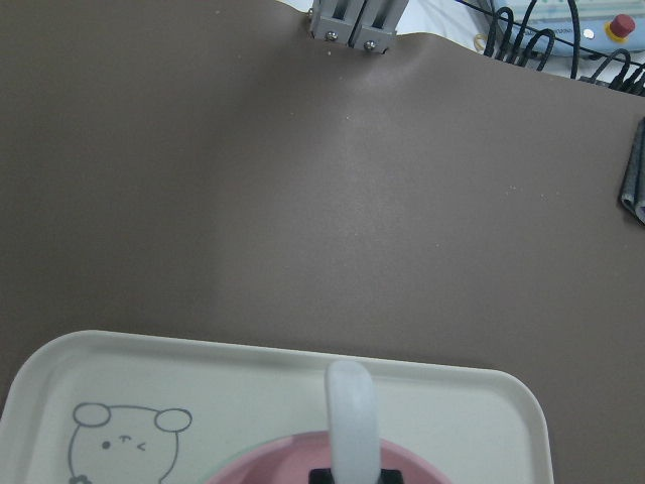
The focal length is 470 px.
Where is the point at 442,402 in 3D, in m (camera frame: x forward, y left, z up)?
(0.297, -0.076, -0.100)

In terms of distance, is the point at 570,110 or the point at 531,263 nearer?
the point at 531,263

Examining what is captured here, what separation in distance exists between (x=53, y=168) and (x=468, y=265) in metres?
0.285

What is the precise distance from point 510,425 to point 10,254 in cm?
32.2

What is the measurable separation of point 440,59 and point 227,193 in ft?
0.764

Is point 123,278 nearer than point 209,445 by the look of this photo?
No

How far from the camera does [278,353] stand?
0.904 feet

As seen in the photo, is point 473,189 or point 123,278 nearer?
point 123,278

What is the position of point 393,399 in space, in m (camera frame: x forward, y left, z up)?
(0.290, -0.044, -0.096)

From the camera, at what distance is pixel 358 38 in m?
0.378

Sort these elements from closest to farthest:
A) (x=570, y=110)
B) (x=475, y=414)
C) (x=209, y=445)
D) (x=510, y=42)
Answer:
(x=209, y=445) → (x=475, y=414) → (x=570, y=110) → (x=510, y=42)

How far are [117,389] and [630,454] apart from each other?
1.099 feet

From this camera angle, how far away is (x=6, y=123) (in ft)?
0.966

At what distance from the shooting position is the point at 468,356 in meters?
0.315

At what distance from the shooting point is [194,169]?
31.5 cm

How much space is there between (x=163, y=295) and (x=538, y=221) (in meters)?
0.288

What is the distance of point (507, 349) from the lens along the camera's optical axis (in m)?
0.325

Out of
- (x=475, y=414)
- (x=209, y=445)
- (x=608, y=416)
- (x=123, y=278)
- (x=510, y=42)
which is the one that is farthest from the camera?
(x=510, y=42)

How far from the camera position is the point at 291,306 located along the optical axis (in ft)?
0.975

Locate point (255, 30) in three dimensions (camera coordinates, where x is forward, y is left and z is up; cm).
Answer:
(37.3, 5.4, 17.0)

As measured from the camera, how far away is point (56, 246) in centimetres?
27.5

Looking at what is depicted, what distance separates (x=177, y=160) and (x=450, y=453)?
0.256 m

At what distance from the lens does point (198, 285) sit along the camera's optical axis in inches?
11.30
